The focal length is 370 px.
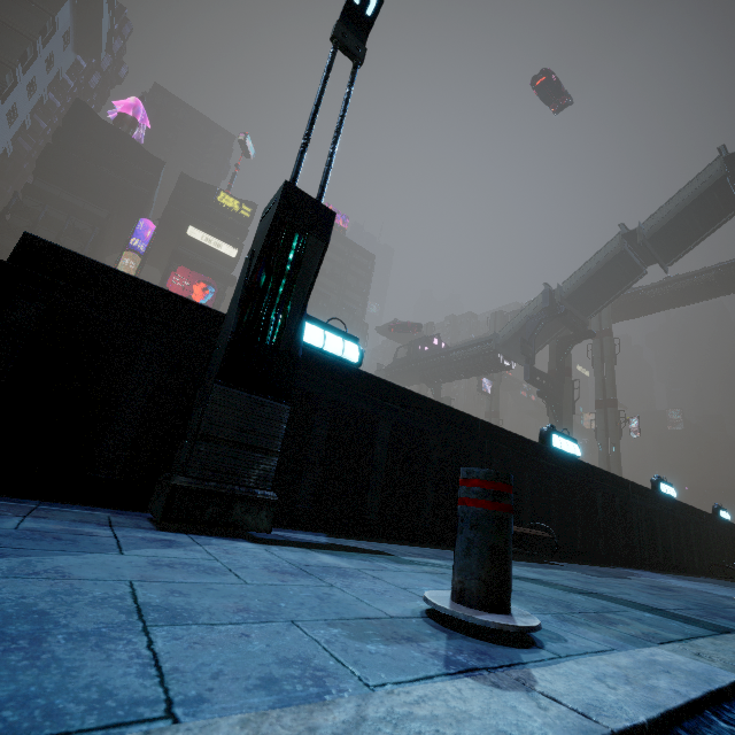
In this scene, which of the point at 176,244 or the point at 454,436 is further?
the point at 176,244

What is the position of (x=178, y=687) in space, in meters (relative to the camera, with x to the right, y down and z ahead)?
(-0.36, 0.61, 0.70)

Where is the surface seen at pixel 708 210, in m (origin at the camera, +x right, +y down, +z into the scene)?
(26.15, -12.04, 28.22)

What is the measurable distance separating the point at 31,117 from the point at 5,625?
4039 inches

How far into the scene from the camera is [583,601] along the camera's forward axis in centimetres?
254

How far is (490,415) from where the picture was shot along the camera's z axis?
54.6 meters

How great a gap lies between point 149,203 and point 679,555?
2774 inches

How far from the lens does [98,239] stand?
49.4 metres

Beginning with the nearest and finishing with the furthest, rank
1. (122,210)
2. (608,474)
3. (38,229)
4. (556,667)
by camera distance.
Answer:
(556,667)
(608,474)
(38,229)
(122,210)

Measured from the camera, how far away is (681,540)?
10242 mm

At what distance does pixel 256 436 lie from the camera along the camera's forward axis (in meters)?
2.87

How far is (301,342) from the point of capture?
3326mm

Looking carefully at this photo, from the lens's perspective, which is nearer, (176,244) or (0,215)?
(0,215)

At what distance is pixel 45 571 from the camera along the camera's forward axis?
1.21 metres

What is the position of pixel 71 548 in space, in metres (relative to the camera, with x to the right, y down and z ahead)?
(-1.25, 0.76, 1.55)

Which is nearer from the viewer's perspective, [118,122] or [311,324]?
[311,324]

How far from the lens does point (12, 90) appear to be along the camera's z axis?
51656mm

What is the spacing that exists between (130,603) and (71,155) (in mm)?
67343

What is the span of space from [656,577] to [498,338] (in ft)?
107

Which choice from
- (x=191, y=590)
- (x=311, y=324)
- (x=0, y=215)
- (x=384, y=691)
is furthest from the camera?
(x=0, y=215)

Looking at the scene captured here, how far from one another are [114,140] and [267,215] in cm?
6690

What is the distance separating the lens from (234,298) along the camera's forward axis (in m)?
3.29

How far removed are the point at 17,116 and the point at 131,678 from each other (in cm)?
8515
